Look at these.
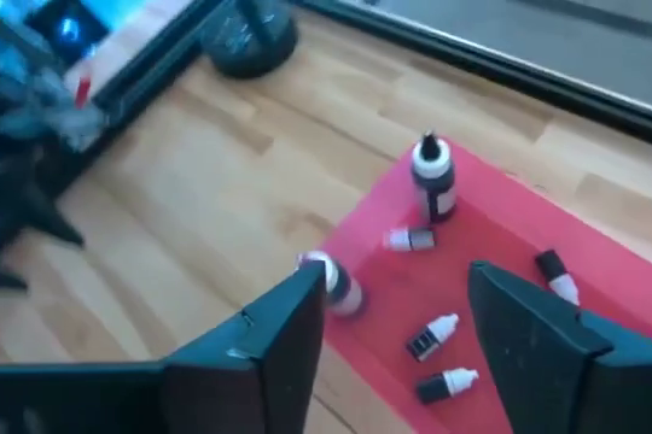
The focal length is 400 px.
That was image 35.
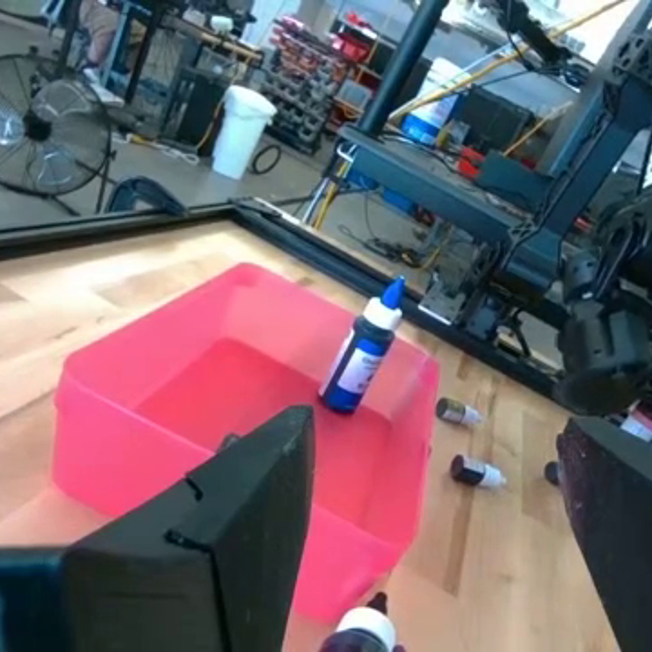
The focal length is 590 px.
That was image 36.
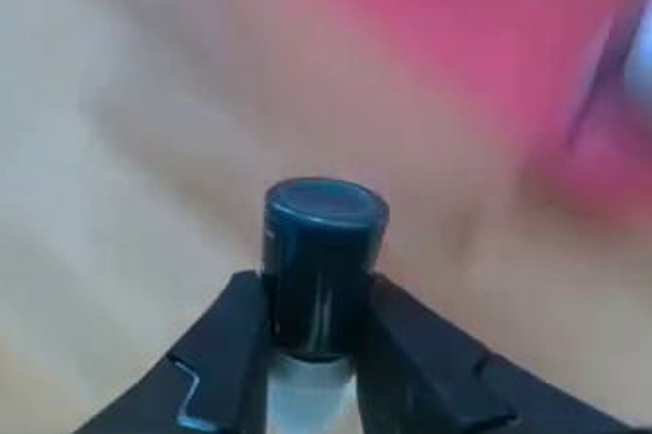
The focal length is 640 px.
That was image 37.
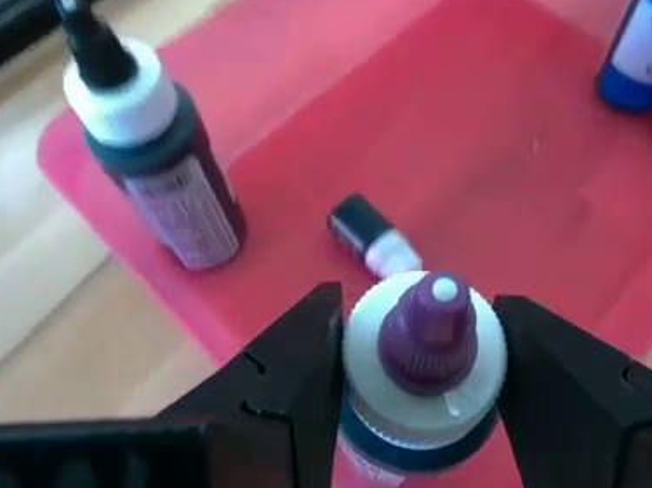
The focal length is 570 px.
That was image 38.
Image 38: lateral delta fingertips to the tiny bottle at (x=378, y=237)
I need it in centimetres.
Probably 0.9 cm to the left.
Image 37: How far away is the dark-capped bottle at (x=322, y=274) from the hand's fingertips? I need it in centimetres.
2.0 cm from the fingertips.
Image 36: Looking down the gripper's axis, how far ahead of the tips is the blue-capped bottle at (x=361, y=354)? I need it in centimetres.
Around 30.4 cm to go.
